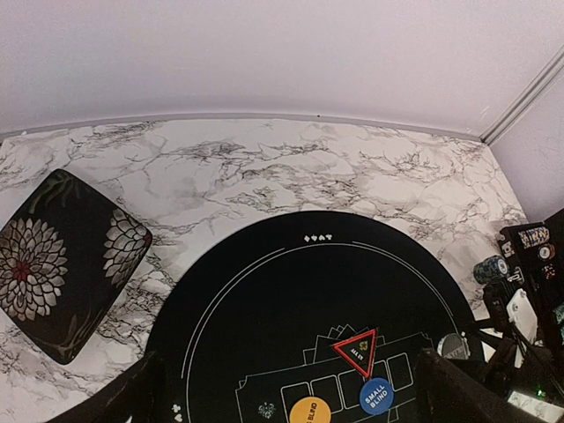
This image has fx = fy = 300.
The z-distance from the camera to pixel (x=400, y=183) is 50.0 centimetres.
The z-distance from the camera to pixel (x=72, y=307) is 26.9 centimetres.
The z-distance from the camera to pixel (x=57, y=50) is 29.6 centimetres.
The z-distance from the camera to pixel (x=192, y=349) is 29.4 centimetres.
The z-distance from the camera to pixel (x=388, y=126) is 58.1 centimetres.
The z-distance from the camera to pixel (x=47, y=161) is 35.0 centimetres.
